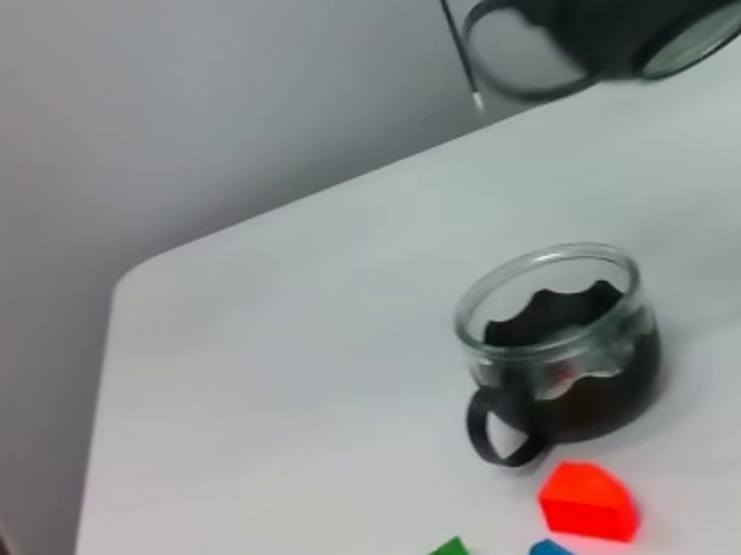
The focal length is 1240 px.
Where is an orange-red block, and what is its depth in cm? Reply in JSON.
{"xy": [586, 502], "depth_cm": 42.4}
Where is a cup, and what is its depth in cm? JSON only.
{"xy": [557, 334], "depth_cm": 49.9}
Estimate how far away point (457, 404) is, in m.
0.53
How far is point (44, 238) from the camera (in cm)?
80.9
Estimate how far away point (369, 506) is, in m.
0.48
